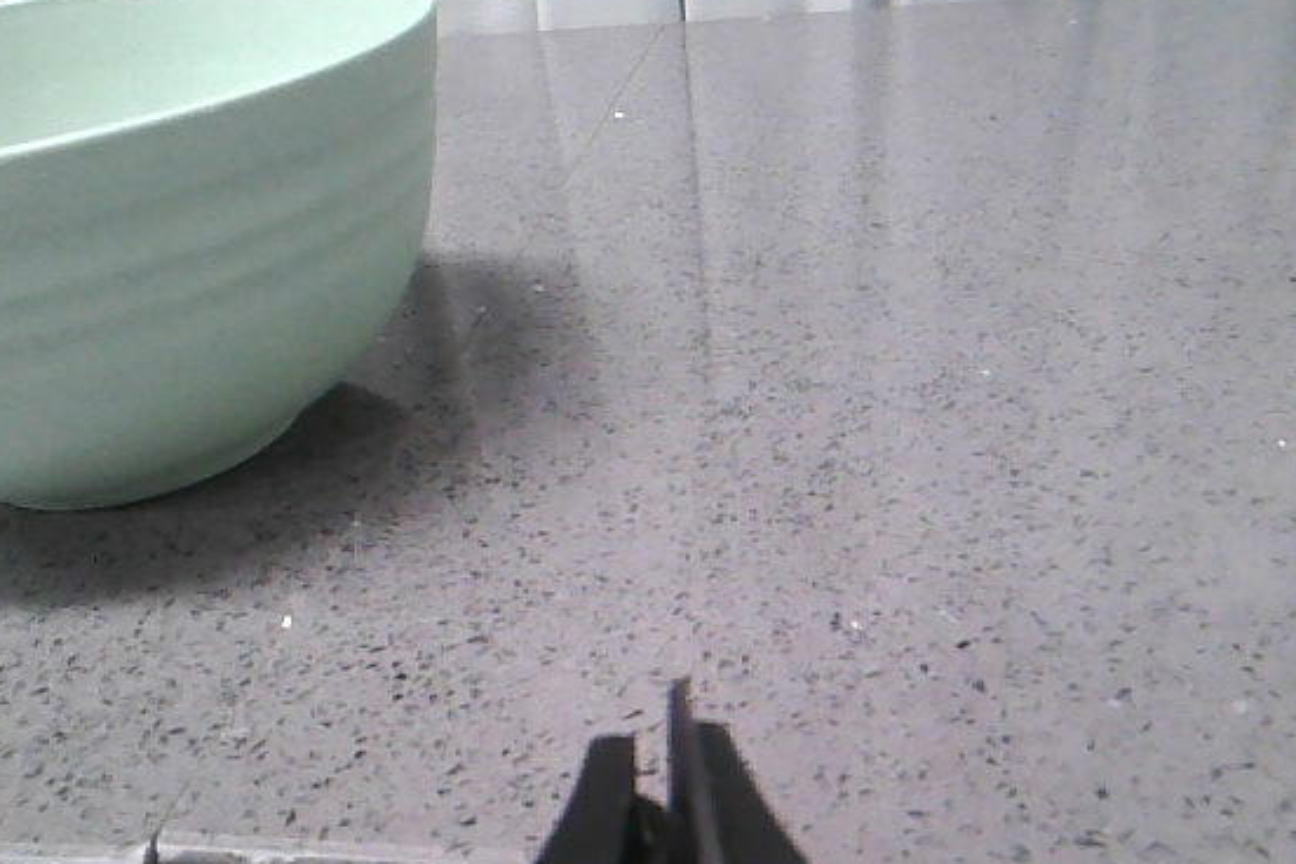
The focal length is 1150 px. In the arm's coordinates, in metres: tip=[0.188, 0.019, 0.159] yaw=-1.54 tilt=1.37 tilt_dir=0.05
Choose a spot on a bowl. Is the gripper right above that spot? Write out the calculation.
Bowl: pixel (135, 228)
Where the gripper would land: below the picture
Offset right in the picture ≈ -0.089 m
Offset up in the picture ≈ 0.118 m
Picture right, in the arm's axes = (cos(yaw), sin(yaw)) = (cos(-1.54), sin(-1.54)) = (0.031, -1.000)
Picture up, in the arm's axes = (-sin(yaw), cos(yaw)) = (1.000, 0.031)
Move = offset right × picture right + offset up × picture up = -0.089 × (0.031, -1.000) + 0.118 × (1.000, 0.031) = (0.115, 0.093) m
Goal = tip + move = (0.188, 0.019) + (0.115, 0.093) = (0.303, 0.112) m
Length of the move = √(0.115² + 0.093²) = 0.148 m
Lined up (within 0.02 m)? 0.148 ≥ 0.02, so no
